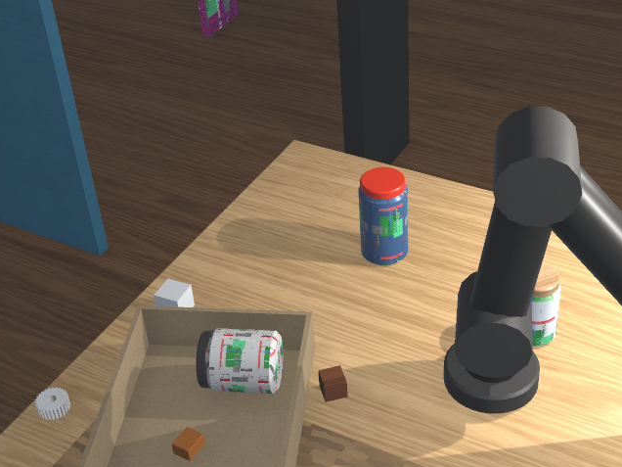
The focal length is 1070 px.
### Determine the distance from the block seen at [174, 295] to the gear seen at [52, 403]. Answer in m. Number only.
0.25

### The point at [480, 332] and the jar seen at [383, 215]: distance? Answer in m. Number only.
0.33

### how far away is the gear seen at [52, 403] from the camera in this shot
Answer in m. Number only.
1.51

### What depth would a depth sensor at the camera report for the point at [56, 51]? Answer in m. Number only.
2.49

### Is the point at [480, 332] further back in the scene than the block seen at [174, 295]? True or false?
False.

